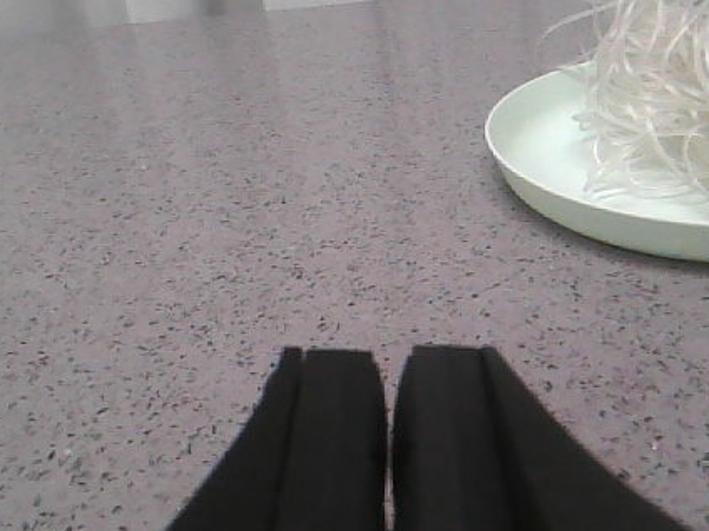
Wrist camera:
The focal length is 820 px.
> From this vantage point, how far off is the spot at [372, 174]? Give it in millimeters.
366 millimeters.
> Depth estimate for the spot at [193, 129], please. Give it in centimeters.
44.5 centimeters.
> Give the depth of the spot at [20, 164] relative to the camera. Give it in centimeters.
42.5 centimeters.
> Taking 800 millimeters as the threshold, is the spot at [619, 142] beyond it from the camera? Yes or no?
No.
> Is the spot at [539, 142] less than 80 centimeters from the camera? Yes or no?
Yes.
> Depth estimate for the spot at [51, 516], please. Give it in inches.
8.2 inches.
